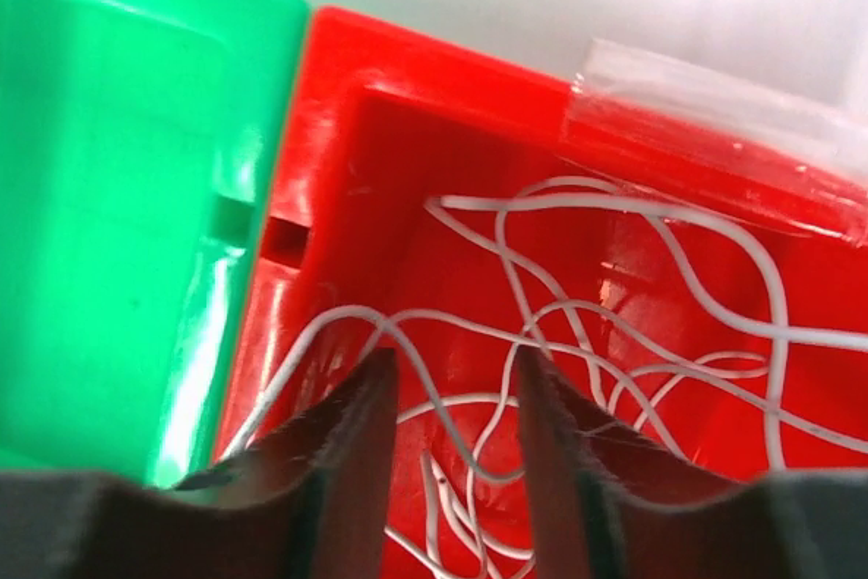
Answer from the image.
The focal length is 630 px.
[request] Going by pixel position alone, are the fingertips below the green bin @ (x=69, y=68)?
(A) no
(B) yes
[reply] B
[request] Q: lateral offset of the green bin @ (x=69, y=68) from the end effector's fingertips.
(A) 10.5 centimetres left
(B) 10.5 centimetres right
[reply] A
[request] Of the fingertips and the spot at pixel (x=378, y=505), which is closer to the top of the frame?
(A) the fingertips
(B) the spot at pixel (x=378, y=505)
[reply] A
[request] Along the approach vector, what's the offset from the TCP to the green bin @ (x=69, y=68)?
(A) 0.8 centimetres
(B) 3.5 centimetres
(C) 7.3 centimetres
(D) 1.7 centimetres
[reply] C
